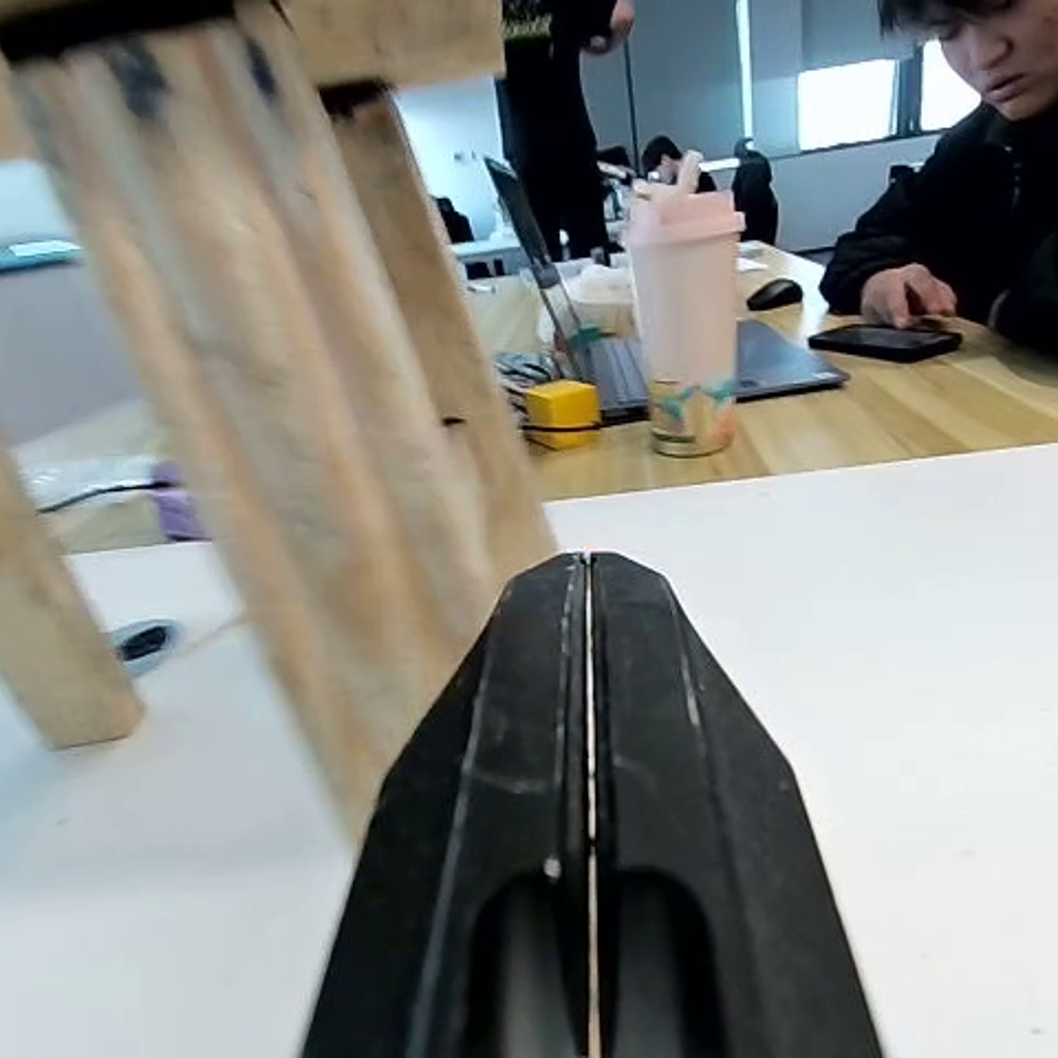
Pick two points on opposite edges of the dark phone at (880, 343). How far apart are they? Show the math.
Actual size ≈ 15.3 cm
Edges: (812, 338), (955, 349)
Size in pixels = √((955 - 812)² + (349 - 338)²) = 143 px
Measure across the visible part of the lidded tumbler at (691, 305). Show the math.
Actual size ≈ 7.6 cm
Edges: (635, 305), (737, 305)
Size in pixels = 737 - 635 = 102 px
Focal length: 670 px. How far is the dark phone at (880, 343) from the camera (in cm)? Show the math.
Distance from the camera = focal length · actual size / size in pixels = 670 · 15.3 / 143 = 71.7 cm
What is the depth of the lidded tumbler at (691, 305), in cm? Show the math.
Distance from the camera = focal length · actual size / size in pixels = 670 · 7.6 / 102 = 49.9 cm
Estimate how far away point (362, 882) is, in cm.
5.8
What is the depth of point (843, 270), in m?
0.882
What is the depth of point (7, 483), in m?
0.241
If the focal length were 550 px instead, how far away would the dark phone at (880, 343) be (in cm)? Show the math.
Distance from the camera = focal length · actual size / size in pixels = 550 · 15.3 / 143 = 58.8 cm
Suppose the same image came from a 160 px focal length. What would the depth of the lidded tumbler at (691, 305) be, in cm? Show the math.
Distance from the camera = focal length · actual size / size in pixels = 160 · 7.6 / 102 = 11.9 cm
